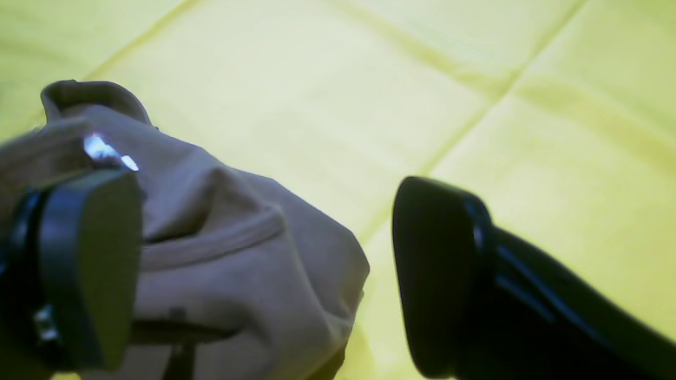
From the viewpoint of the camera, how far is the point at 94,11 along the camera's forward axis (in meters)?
0.37

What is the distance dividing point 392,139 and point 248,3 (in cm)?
16.8

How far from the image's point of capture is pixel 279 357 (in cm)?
19.3

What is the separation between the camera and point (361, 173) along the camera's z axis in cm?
32.9

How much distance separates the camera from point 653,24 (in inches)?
17.45

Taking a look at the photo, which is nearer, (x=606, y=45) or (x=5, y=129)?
(x=5, y=129)

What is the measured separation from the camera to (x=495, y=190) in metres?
0.34

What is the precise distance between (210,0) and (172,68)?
0.08 m

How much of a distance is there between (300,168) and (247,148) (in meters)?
0.04

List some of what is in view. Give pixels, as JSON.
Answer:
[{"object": "T-shirt", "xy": [243, 211]}]

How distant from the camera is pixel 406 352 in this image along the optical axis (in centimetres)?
27.3

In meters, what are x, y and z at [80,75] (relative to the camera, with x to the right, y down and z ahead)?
(-0.191, -0.086, 0.335)

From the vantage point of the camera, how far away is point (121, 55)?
0.35 meters

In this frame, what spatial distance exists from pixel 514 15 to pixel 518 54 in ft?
0.14

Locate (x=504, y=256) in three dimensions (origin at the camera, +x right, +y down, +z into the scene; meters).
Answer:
(0.025, 0.011, 0.078)

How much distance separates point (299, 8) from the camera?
0.40m
